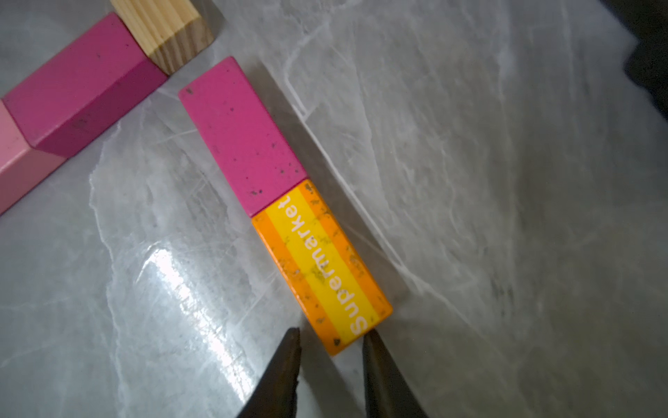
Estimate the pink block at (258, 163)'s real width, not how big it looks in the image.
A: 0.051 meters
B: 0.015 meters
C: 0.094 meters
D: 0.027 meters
D
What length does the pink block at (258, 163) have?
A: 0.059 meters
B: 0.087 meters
A
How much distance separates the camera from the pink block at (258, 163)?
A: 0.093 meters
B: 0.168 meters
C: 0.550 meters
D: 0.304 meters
A
